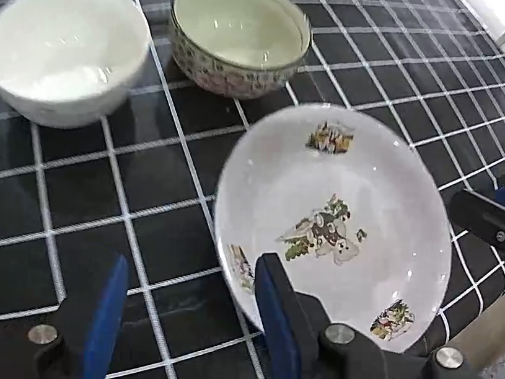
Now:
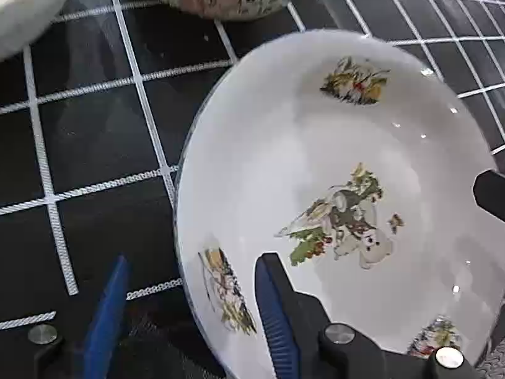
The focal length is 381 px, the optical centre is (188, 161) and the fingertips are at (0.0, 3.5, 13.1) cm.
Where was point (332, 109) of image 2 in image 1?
[314, 157]
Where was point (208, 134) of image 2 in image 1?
[232, 174]
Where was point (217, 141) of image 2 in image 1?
[238, 179]
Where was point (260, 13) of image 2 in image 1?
[265, 93]
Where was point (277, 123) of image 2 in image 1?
[276, 167]
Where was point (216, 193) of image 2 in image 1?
[237, 211]
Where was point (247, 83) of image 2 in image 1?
[256, 141]
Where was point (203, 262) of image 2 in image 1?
[230, 252]
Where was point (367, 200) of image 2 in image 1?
[339, 219]
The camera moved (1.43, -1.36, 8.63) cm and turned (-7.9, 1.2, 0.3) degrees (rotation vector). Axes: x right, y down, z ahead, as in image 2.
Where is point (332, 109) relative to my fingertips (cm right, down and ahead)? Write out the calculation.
Same point in image 1: (314, 157)
Lens distortion: small
With the camera's turn undone = (314, 157) rotated by (7.9, -1.2, -0.3) degrees = (306, 104)
Disparity in x = 306 - 332 = -26 px
Pixels from centre = 306 - 188 = 118 px
Depth = (focal length * move right - pixels from centre * move ahead) / disparity = (381 * 1.43 - 118 * 8.63) / (-26) = (544.83 - 1018.34) / (-26) = -473.51 / (-26) = 18.2 cm
Right of the camera ≈ 7.3 cm
Down from the camera ≈ -2.7 cm
From the fingertips = (right, down, depth) - fingertips = (7.3, -2.7, 18.2) - (0.0, 3.5, 13.1) = (7.3, -6.2, 5.1) cm
Would closing now pinch that exact spot? no
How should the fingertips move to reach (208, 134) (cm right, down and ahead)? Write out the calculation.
Same point in image 1: (232, 174)
Lens distortion: small
With the camera's turn undone = (232, 174) rotated by (7.9, -1.2, -0.3) degrees = (224, 121)
Disparity in x = 224 - 208 = 16 px
Pixels from centre = 224 - 188 = 36 px
Depth = (focal length * move right - pixels from centre * move ahead) / disparity = (381 * 1.43 - 36 * 8.63) / 16 = (544.83 - 310.68) / 16 = 234.15 / 16 = 14.6 cm
Right of the camera = (x - centre x) * depth / focal length = (208 - 188) * 14.6 / 381 = 0.8 cm
Down from the camera = (y - centre y) * depth / focal length = (134 - 161) * 14.6 / 381 = -1.0 cm
From the fingertips = (right, down, depth) - fingertips = (0.8, -1.0, 14.6) - (0.0, 3.5, 13.1) = (0.8, -4.5, 1.5) cm
Would closing now pinch that exact spot? no
